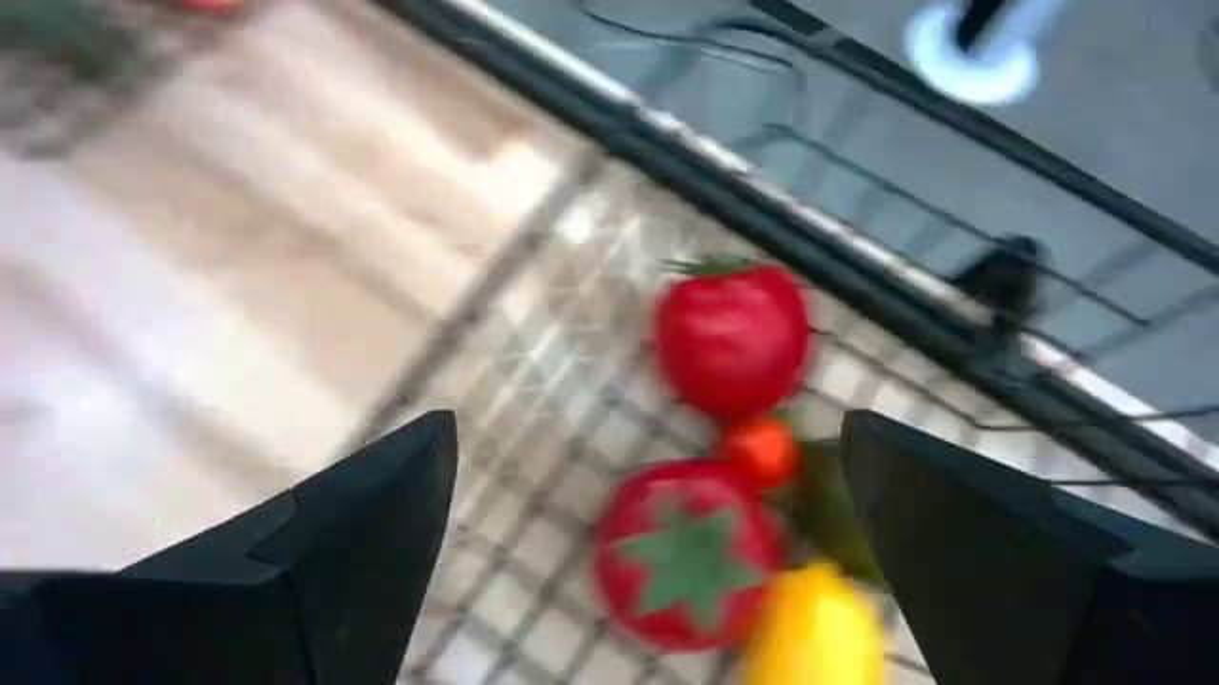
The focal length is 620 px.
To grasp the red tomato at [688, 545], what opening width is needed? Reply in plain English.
The red tomato at [688, 545] is approximately 6.0 cm in width.
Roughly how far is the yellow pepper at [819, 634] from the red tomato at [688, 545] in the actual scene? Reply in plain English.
The vector from the yellow pepper at [819, 634] to the red tomato at [688, 545] has a length of 5.9 cm.
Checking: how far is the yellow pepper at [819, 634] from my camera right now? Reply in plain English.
The camera's distance to the yellow pepper at [819, 634] comes out to 21.2 cm.
